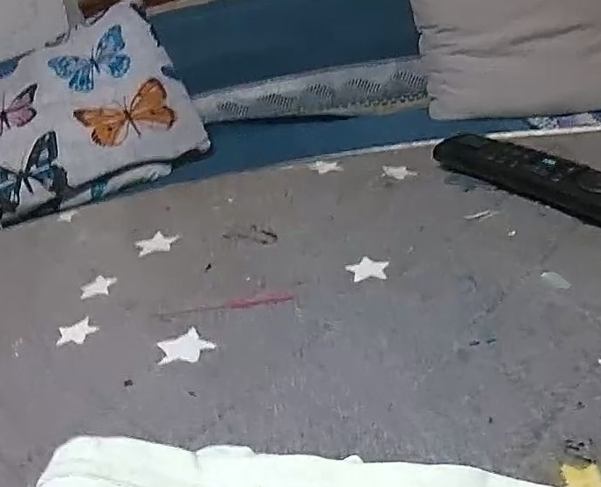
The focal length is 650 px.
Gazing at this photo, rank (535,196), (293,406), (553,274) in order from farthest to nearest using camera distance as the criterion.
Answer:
1. (535,196)
2. (553,274)
3. (293,406)

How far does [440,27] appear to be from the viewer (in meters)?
1.586

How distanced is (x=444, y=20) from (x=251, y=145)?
0.576 metres

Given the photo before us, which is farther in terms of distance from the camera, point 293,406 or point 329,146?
point 329,146

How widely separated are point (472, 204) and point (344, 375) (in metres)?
0.166

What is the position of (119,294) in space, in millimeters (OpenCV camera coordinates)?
(-102, 25, 359)

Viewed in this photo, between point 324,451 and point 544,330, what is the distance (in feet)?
0.362

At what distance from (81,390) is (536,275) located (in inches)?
8.71

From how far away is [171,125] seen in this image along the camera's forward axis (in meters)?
1.564

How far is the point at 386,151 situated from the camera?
1.575 ft

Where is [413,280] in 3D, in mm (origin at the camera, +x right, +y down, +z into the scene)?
(54, 17, 313)

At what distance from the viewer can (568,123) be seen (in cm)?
146.6

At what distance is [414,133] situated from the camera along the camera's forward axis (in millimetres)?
1519

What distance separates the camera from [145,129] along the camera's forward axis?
5.021 ft

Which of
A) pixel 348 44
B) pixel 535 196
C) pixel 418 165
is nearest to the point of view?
pixel 535 196

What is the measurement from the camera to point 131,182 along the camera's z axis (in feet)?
4.955

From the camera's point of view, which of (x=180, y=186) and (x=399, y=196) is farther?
(x=180, y=186)

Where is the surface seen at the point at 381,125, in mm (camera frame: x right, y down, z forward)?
(193, -298, 1598)

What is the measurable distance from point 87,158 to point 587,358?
4.652 feet

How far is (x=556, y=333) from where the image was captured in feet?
0.850

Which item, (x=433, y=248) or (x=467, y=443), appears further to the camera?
(x=433, y=248)

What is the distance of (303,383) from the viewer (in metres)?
0.260

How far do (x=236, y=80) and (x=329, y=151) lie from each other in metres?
0.428
